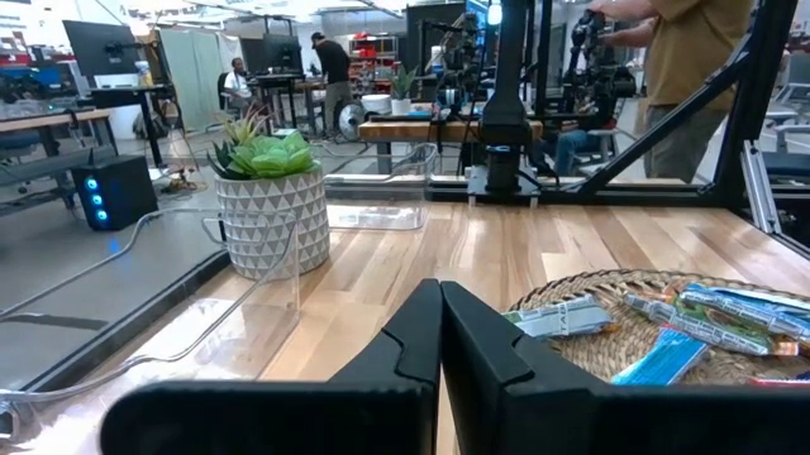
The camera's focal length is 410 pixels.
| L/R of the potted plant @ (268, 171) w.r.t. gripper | Left. |
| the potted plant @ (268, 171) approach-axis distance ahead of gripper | 36.2 centimeters. |
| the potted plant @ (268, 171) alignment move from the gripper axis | 16.9 centimeters left and 3.9 centimeters down. |
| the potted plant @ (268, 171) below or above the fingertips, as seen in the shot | Above. |
